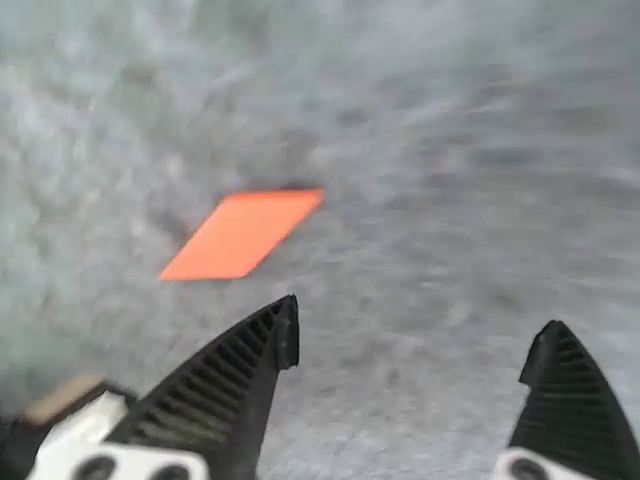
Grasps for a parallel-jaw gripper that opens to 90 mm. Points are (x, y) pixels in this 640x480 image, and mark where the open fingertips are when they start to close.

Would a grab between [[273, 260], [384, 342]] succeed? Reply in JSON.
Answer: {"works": false, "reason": "misses"}

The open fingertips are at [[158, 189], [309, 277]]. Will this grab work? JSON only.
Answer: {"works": true}

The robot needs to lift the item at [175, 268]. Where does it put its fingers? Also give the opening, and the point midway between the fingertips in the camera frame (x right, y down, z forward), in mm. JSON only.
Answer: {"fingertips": [[187, 194], [282, 271]], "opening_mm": 49, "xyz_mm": [-38, -2, 182]}

